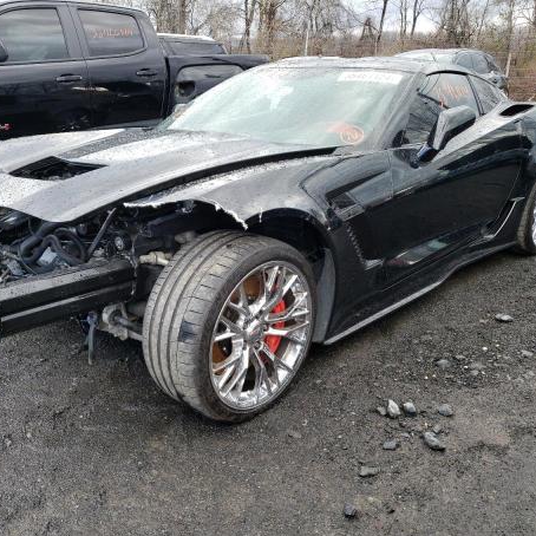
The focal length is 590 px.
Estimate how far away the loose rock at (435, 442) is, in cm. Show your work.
Opposite edges: (423, 432), (442, 451)
Actual size ≈ 10.9 cm
Size in the image = √((442 - 423)² + (451 - 432)²) = 27 px
Depth = focal length · actual size / size in the image = 590 · 10.9 / 27 = 238.2 cm
